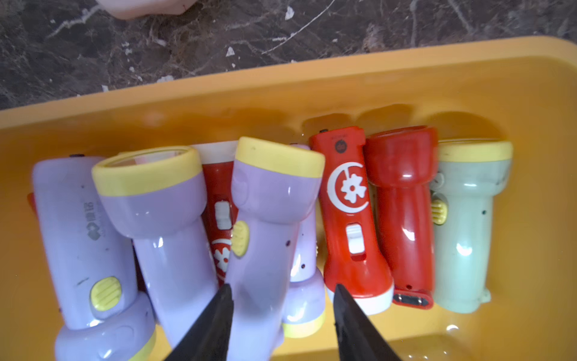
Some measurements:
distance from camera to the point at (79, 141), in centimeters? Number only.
12.2
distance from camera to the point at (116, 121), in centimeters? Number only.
10.4
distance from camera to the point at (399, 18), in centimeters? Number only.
15.3
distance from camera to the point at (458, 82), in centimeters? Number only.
11.2
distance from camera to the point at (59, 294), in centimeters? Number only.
10.5
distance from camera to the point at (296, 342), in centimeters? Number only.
19.0
